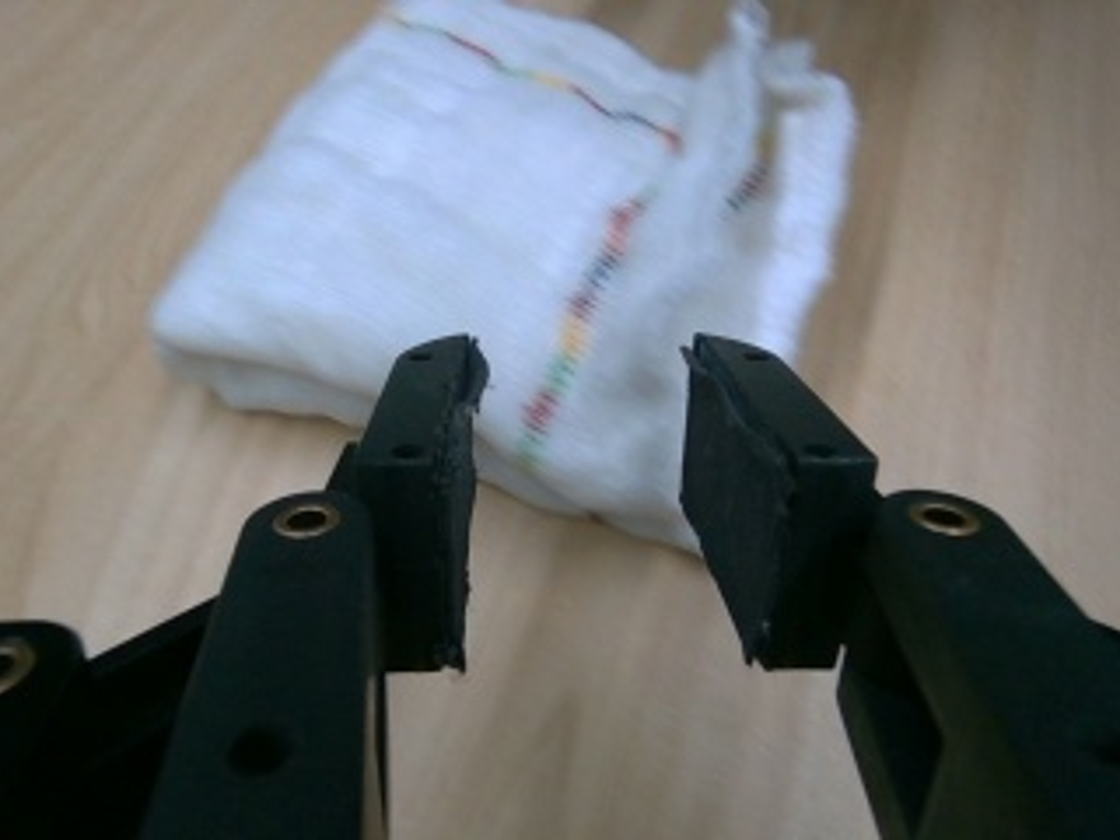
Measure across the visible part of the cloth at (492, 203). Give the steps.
True size ≈ 13.3 cm
Edge pixels: (275, 133), (808, 306)
Size in the image = √((808 - 275)² + (306 - 133)²) = 560 px
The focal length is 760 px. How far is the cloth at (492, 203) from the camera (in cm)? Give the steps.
Depth = focal length · true size / size in the image = 760 · 13.3 / 560 = 18.1 cm
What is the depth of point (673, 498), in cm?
14.6
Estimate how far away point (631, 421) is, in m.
0.149
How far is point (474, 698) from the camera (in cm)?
14.9
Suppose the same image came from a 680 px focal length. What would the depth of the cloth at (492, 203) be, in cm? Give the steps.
Depth = focal length · true size / size in the image = 680 · 13.3 / 560 = 16.1 cm
